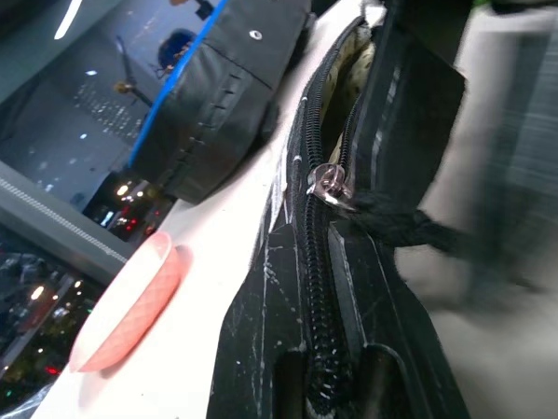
Where along the depth axis is the slider at (329, 179), counting from the camera?
[A] 146 millimetres
[B] 87 millimetres
Answer:
[B] 87 millimetres
Relative to the camera, is the zipper at (319, 260) farther off than pixel (374, 80)?
[A] No
[B] Yes
Answer:
[A] No
In this picture, how far from the camera is pixel (387, 357)?
[A] 81 millimetres
[B] 56 millimetres
[C] 39 millimetres
Answer:
[B] 56 millimetres
what depth is pixel (374, 218) at
[A] 77 millimetres
[B] 18 millimetres
[C] 37 millimetres
Answer:
[A] 77 millimetres
What's the z-distance of pixel (202, 182) from the camera?
[A] 438 millimetres
[B] 1581 millimetres
[C] 672 millimetres
[D] 1030 millimetres
Answer:
[A] 438 millimetres
